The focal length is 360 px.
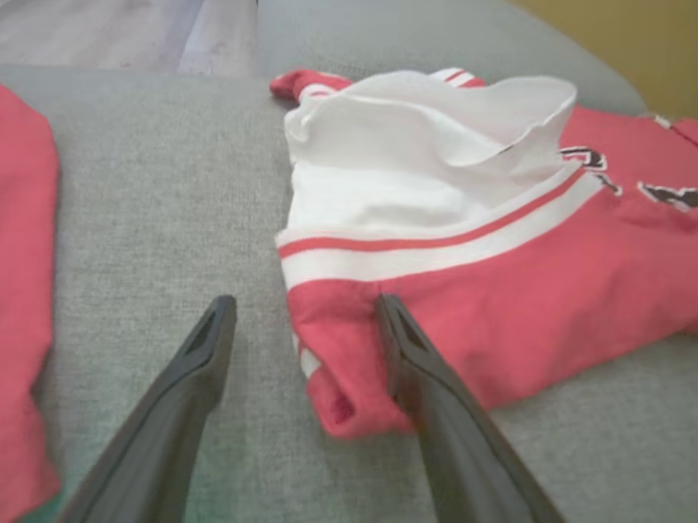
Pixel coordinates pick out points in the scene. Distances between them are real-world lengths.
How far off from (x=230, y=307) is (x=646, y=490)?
12.7cm

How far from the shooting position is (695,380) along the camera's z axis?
133 millimetres

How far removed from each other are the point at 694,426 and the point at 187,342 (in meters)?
0.16

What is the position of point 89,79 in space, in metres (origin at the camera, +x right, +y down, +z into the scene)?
(-0.159, -0.113, 0.202)

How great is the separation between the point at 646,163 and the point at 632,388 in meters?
0.21

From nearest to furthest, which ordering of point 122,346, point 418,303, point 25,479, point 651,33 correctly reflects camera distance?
1. point 25,479
2. point 122,346
3. point 418,303
4. point 651,33

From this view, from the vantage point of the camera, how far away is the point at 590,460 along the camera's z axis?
104 mm

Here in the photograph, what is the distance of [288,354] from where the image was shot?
0.335 feet

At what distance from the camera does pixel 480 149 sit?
5.89 inches

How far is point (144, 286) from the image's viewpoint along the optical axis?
0.345ft

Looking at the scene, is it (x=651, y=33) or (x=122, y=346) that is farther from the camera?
(x=651, y=33)

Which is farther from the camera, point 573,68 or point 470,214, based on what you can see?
point 573,68

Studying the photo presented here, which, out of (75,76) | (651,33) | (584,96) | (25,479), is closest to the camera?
(25,479)

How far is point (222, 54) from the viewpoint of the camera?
119.2cm

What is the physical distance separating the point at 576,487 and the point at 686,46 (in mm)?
760

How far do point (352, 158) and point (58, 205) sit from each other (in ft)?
0.38

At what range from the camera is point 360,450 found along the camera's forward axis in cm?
9.0

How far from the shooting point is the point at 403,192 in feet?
0.46

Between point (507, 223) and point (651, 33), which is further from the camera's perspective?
point (651, 33)

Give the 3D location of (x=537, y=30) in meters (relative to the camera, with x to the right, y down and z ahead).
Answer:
(0.312, -0.386, 0.632)

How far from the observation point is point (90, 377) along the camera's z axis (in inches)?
3.31

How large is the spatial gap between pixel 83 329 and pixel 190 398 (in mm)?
53

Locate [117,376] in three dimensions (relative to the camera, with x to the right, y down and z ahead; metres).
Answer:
(-0.061, 0.031, 0.086)
